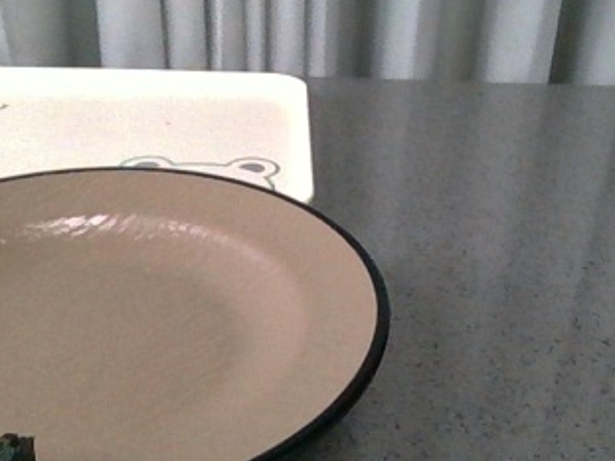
Input: Which is the closer of the two, the surface at (8,446) or the surface at (176,123)?
Output: the surface at (8,446)
Input: Which is the closer of the two, the surface at (40,32) or the surface at (222,343)?
Output: the surface at (222,343)
Input: Which is the closer of the two, the surface at (473,175) or the surface at (578,12)?
Output: the surface at (473,175)
Input: The surface at (8,446) from the surface at (176,123), distance?
Output: 51.1 centimeters
